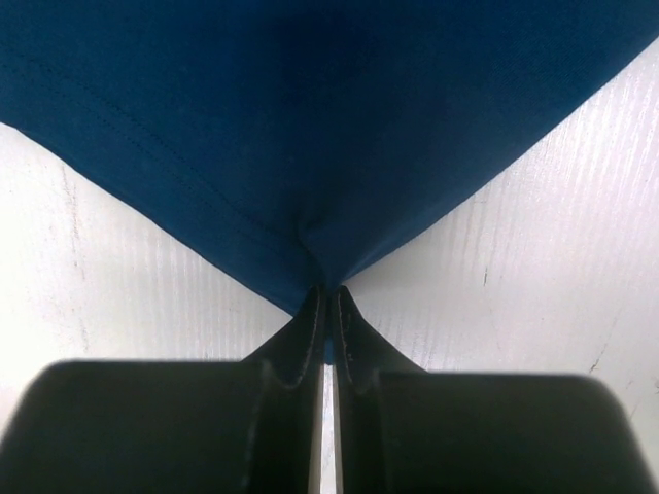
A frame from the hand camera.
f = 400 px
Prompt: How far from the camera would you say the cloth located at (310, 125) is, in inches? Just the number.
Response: 4.9

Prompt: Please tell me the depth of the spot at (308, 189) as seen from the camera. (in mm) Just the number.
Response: 133

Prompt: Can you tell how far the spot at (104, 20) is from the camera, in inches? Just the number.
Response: 4.7

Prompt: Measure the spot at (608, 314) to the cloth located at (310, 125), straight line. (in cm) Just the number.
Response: 12.3

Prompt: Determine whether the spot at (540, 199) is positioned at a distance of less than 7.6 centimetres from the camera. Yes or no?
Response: No.

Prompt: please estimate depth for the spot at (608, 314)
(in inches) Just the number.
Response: 5.6

